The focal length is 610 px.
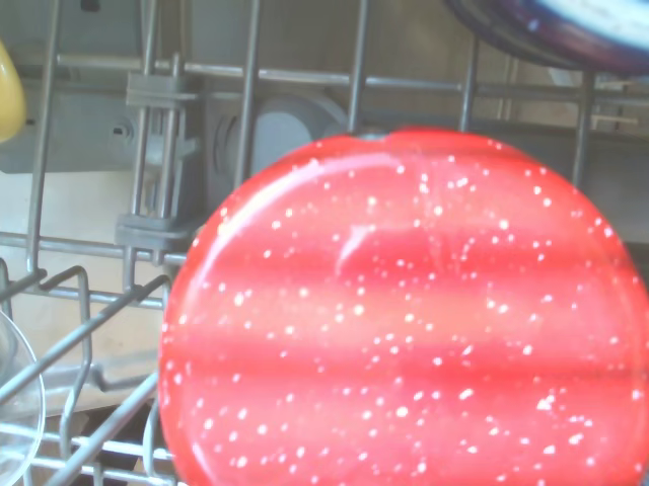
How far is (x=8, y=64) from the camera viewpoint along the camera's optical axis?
7.31 inches

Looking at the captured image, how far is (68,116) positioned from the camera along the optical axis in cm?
21.6

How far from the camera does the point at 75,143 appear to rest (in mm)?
220

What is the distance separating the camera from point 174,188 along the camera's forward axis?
0.635 ft

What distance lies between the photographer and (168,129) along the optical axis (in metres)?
0.188

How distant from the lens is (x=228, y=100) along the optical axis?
0.645ft

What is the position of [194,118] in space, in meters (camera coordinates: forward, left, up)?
(0.196, 0.045, 0.041)

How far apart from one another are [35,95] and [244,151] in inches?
2.98

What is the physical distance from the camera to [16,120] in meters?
0.190

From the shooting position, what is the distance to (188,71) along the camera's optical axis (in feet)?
0.627

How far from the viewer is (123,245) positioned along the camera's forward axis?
19.2cm

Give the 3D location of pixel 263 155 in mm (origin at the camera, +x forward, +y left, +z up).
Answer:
(194, 22, 29)

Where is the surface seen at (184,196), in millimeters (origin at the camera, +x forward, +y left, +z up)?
(196, 48, 16)
